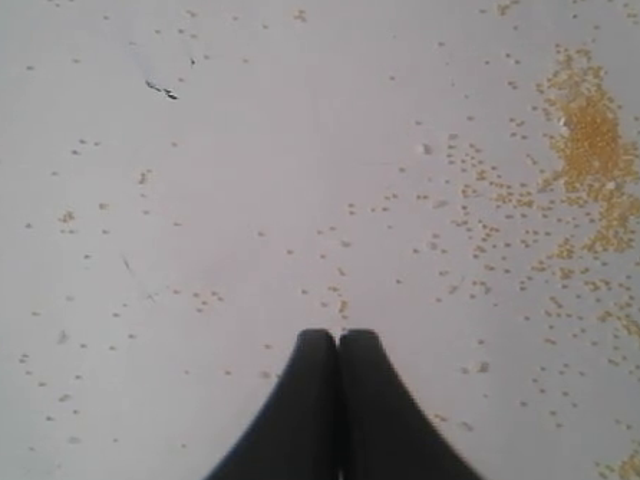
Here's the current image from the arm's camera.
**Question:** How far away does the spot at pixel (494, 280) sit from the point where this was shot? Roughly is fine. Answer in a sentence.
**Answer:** The camera is 27 centimetres from the spot at pixel (494, 280).

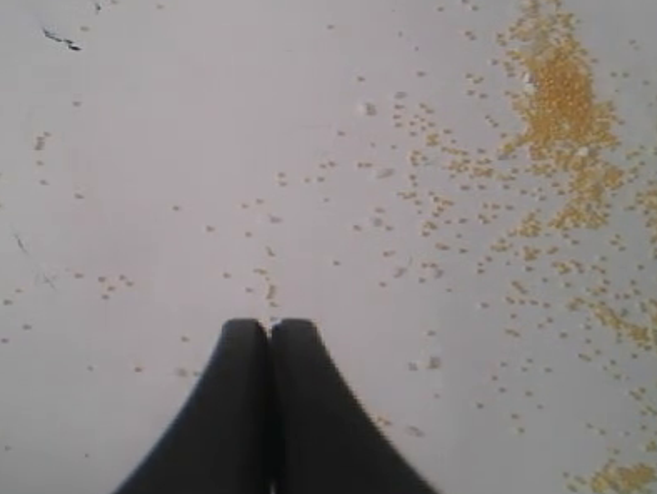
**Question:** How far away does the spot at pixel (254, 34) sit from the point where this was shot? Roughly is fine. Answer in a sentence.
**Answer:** The camera is 27 centimetres from the spot at pixel (254, 34).

